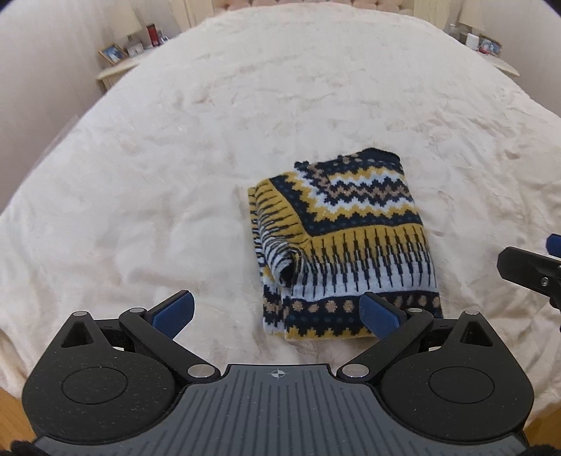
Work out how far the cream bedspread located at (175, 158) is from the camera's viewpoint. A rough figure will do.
approx. 0.45m
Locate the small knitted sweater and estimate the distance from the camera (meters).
(345, 245), 0.29m
